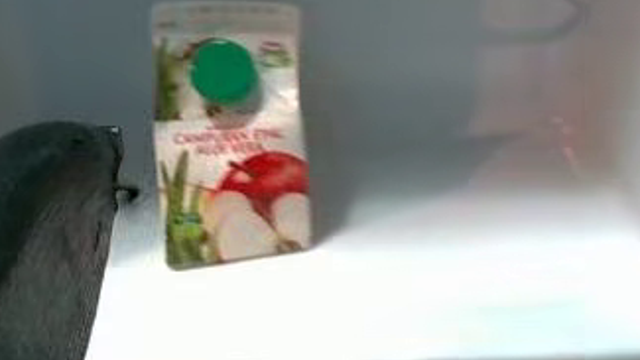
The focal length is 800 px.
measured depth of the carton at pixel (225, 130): 0.358 m
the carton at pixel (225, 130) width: 0.069 m
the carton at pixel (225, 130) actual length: 0.120 m
